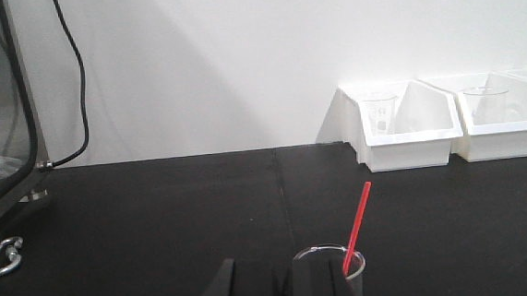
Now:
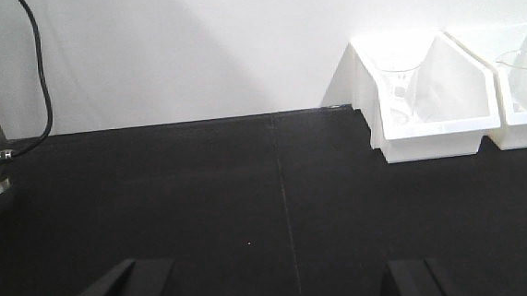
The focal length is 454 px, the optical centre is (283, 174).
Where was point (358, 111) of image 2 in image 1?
[347, 143]
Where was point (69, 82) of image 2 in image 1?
[103, 118]
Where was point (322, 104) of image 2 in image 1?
[317, 141]
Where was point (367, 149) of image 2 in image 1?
[354, 165]
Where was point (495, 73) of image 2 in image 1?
[455, 95]
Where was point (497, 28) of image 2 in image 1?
[460, 76]
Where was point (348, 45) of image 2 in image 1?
[337, 89]
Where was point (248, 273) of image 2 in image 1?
[250, 236]
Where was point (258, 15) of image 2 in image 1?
[262, 64]
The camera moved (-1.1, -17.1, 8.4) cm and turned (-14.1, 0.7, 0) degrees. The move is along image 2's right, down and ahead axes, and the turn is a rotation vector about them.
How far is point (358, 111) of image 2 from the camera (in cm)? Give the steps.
In image 1: (347, 143)
Lens distortion: small
With the camera's turn undone = (347, 143) rotated by (14.1, -0.7, 0) degrees = (344, 27)
Parallax in y = 27 - 111 = -84 px
Pixels from centre = 27 - 174 = -147 px
Depth = (focal length * move down - pixels from centre * move ahead) / parallax = (454 * (-17.1) - (-147) * 8.4) / (-84) = (-7763.4 - (-1234.8)) / (-84) = -6528.6 / (-84) = 77.7 cm
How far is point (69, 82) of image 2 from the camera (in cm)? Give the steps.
In image 1: (103, 118)
Lens distortion: small
With the camera's turn undone = (103, 118) rotated by (14.1, -0.7, 0) degrees = (85, -2)
Parallax in y = -2 - 82 = -84 px
Pixels from centre = -2 - 174 = -176 px
Depth = (focal length * move down - pixels from centre * move ahead) / parallax = (454 * (-17.1) - (-176) * 8.4) / (-84) = (-7763.4 - (-1478.4)) / (-84) = -6285 / (-84) = 74.8 cm
